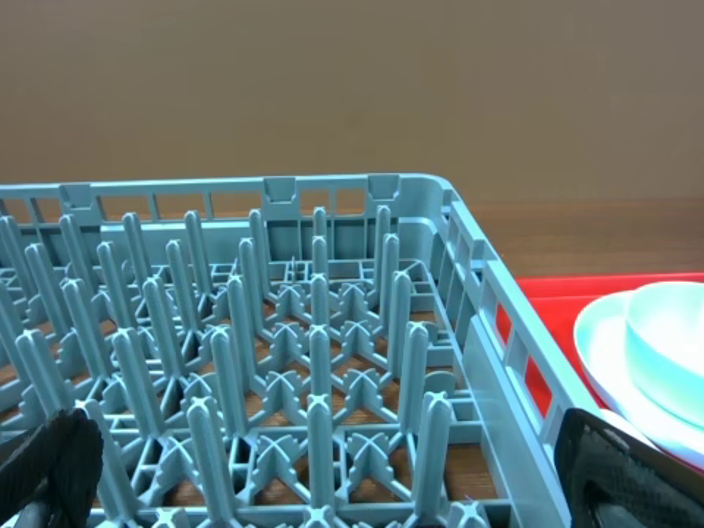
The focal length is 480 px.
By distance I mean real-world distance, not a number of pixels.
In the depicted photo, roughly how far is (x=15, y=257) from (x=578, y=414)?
1.505 ft

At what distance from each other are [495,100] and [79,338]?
1.632 feet

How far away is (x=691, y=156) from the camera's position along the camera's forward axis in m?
0.617

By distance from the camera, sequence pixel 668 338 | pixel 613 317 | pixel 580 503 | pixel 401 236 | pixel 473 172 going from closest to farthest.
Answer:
pixel 580 503
pixel 668 338
pixel 613 317
pixel 401 236
pixel 473 172

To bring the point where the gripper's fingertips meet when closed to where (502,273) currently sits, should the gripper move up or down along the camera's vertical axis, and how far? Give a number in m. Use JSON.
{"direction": "up", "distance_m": 0.028}

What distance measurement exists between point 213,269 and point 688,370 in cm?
37.2

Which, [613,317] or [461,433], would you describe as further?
[613,317]

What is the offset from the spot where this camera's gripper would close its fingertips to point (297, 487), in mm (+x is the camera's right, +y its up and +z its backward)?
(-24, -85, -156)

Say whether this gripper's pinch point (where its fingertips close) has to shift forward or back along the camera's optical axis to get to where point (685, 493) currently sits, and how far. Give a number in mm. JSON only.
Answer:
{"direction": "back", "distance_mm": 31}

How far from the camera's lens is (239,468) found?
0.259 m

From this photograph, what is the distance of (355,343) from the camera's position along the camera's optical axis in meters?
0.354

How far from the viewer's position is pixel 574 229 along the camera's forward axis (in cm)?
56.6

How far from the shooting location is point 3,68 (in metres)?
0.515

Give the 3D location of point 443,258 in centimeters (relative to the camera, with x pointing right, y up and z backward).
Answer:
(7.5, 0.4, -39.6)

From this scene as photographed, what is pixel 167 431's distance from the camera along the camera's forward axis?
28.2 cm

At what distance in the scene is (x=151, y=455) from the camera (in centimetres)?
27.0

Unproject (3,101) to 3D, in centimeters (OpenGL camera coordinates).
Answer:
(-40.7, 19.0, -53.2)

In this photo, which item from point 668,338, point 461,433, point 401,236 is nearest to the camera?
point 461,433

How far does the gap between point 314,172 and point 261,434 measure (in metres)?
0.384

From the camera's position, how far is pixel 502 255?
1.682 ft

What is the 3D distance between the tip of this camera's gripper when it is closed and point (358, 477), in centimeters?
18.5

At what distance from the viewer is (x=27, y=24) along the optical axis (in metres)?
0.494

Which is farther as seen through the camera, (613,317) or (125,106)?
(125,106)

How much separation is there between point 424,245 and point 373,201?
6.3 cm

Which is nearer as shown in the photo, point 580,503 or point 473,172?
point 580,503

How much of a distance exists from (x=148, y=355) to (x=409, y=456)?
20.0 cm

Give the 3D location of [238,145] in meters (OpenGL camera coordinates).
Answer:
(-0.139, 0.144, -0.576)
